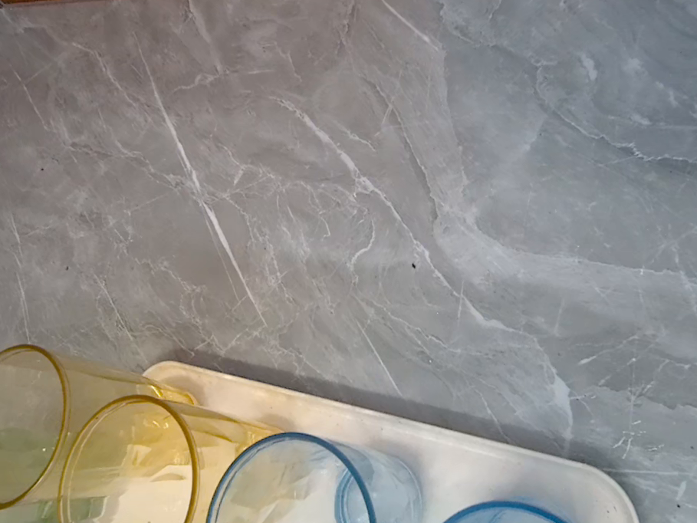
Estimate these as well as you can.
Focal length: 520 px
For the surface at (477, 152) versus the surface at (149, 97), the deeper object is the surface at (149, 97).
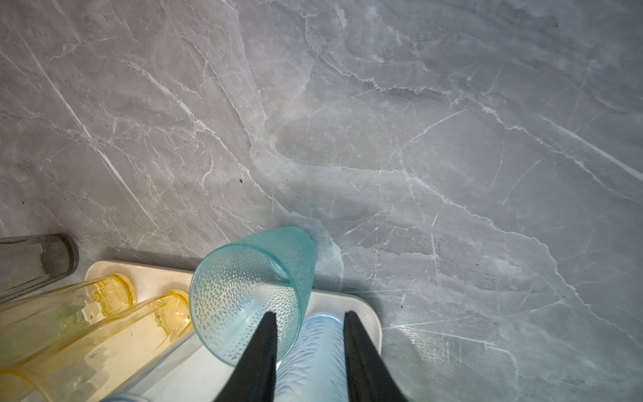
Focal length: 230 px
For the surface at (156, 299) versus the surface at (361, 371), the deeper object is the surface at (156, 299).
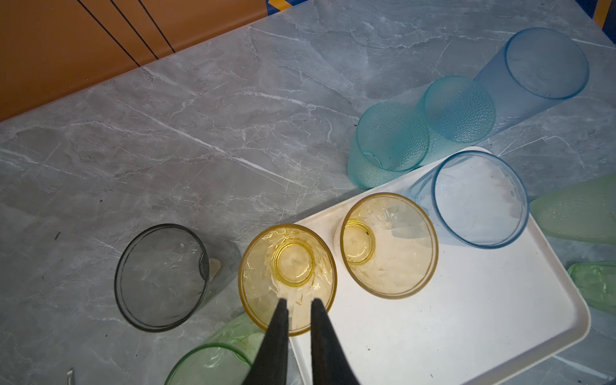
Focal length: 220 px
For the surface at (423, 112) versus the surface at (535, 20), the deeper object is the surface at (535, 20).
